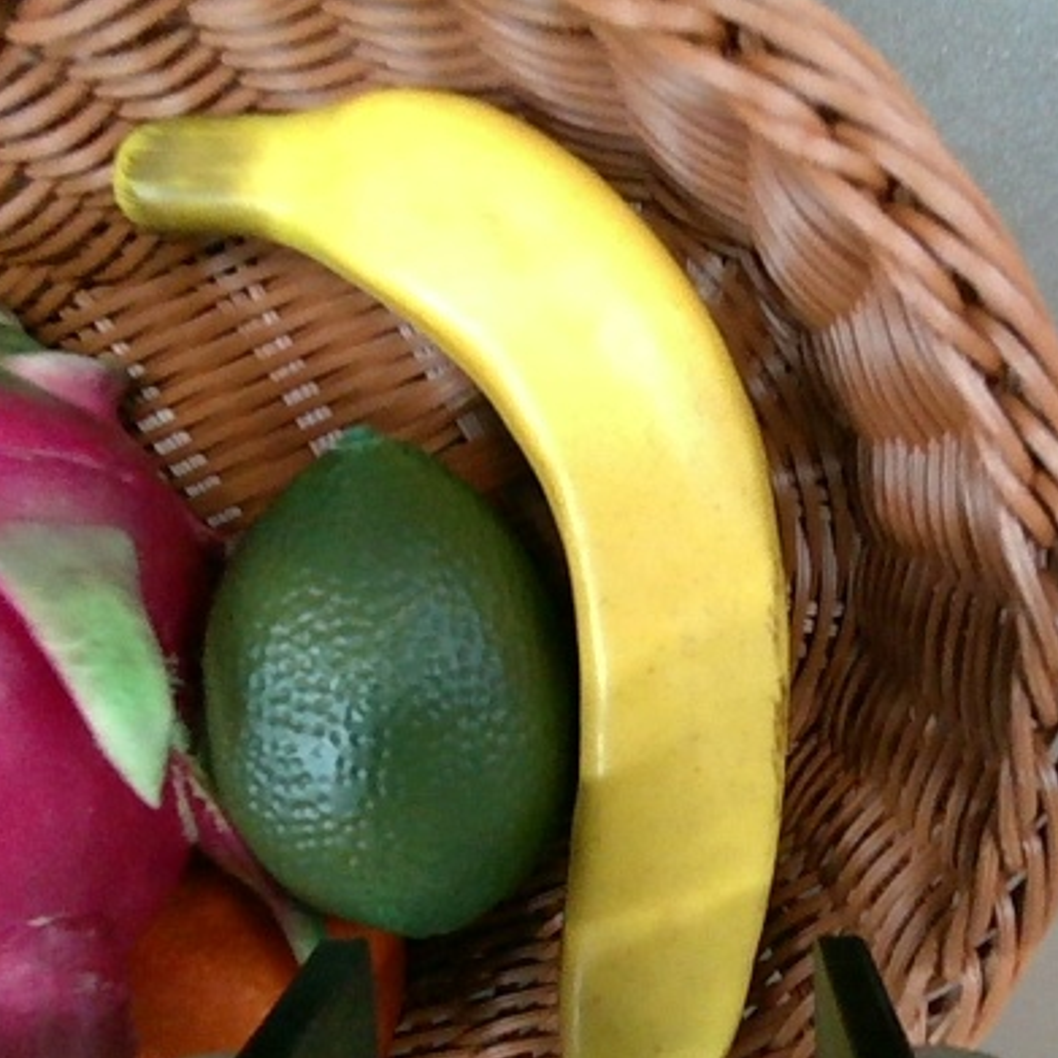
Suppose the green fruit at 385,683 is centered in the frame; which way should the camera turn to center the banana at 615,569 instead, left or right?

right

The banana at 615,569 is not as close as the green fruit at 385,683 to which side edge of the photo, left or right?

left

